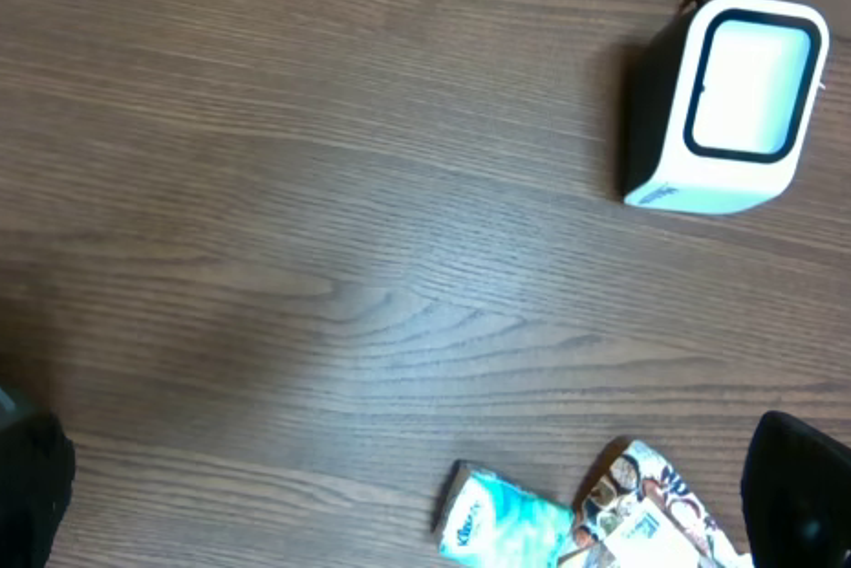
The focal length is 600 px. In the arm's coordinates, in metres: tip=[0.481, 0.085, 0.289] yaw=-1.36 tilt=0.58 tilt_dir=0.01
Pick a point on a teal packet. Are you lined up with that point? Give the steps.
Teal packet: at (504, 530)
Where the gripper would land: (313, 340)
Gap right in the image: about 0.116 m
Gap up in the image: about -0.113 m
Image right, in the arm's axes = (cos(yaw), sin(yaw)) = (cos(-1.36), sin(-1.36)) = (0.209, -0.978)
Image up, in the arm's axes = (-sin(yaw), cos(yaw)) = (0.978, 0.209)
Move = gap right * image right + gap up * image up = 0.116 * (0.209, -0.978) + (-0.113) * (0.978, 0.209) = (-0.086, -0.137) m
Target = tip + move = (0.481, 0.085) + (-0.086, -0.137) = (0.395, -0.052) m
Distance to move = sqrt((-0.086)^2 + (-0.137)^2) = 0.162 m
Lined up (within 0.02 m)? 0.162 >= 0.02, so no
